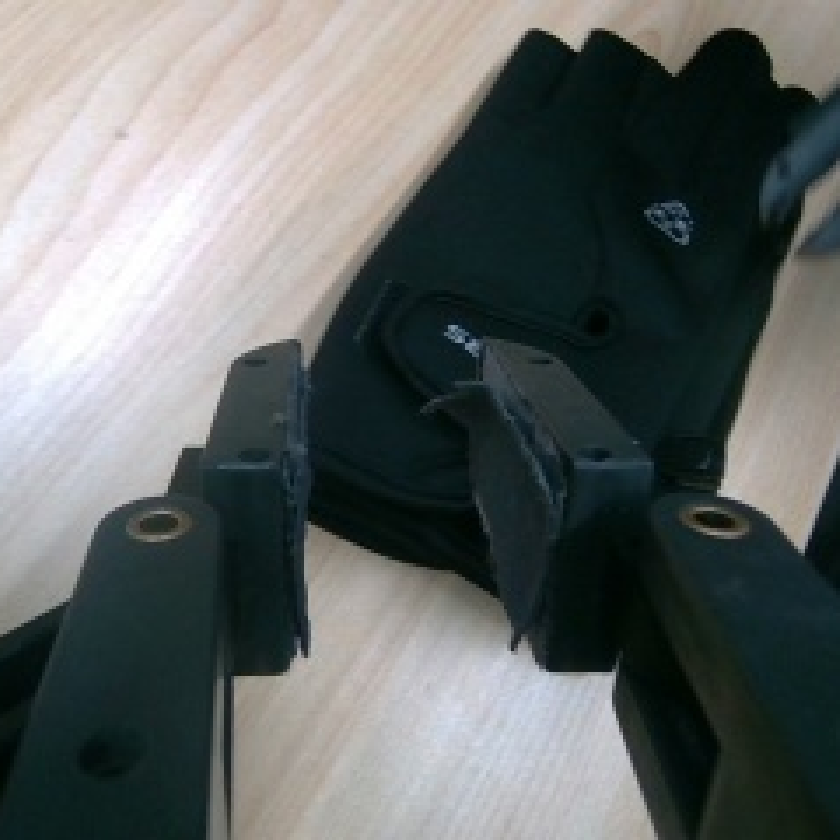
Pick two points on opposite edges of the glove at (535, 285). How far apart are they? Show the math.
Physical span ~ 11.3 cm
Endpoints: (383, 240), (752, 351)
Span in the image = sqrt((752 - 383)**2 + (351 - 240)**2) = 385 px
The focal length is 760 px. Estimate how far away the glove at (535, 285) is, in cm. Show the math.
Depth = focal length * physical span / span in the image = 760 * 11.3 / 385 = 22.3 cm
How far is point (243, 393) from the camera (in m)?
0.10
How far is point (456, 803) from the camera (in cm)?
17.4
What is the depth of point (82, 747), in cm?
5.2
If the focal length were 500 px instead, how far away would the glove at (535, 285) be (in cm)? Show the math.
Depth = focal length * physical span / span in the image = 500 * 11.3 / 385 = 14.7 cm
